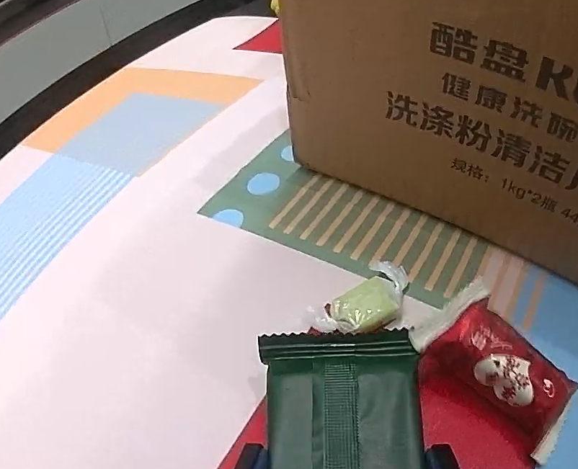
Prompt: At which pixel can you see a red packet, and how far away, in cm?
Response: x=495, y=375, 12.7 cm

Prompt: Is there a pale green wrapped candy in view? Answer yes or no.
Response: Yes.

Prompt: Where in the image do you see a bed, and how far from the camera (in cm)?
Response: I can't spot any bed.

